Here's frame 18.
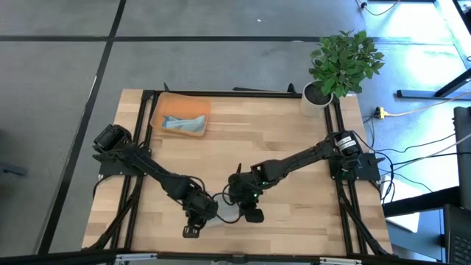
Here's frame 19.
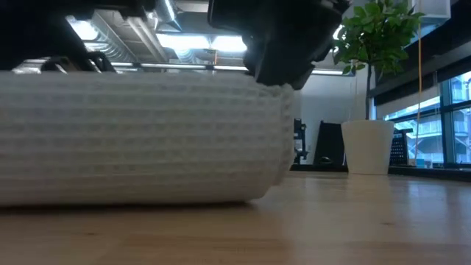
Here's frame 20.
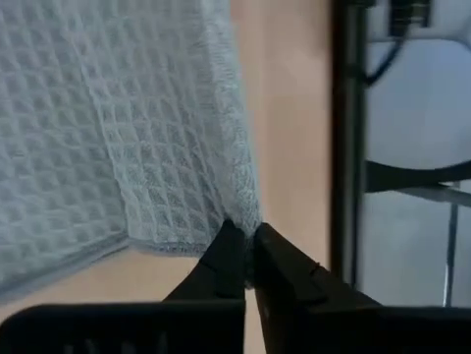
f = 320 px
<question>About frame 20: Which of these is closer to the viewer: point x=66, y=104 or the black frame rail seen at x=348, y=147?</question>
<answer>Point x=66, y=104</answer>
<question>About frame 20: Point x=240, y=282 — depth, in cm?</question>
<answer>Roughly 6.4 centimetres</answer>
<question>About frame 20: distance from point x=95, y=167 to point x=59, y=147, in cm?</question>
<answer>Roughly 1.6 centimetres</answer>
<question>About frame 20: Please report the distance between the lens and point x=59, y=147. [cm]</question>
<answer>Roughly 12.8 centimetres</answer>
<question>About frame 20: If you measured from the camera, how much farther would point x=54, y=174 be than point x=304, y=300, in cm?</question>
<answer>Roughly 7.2 centimetres</answer>
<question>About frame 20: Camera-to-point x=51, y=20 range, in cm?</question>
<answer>Roughly 11.8 centimetres</answer>
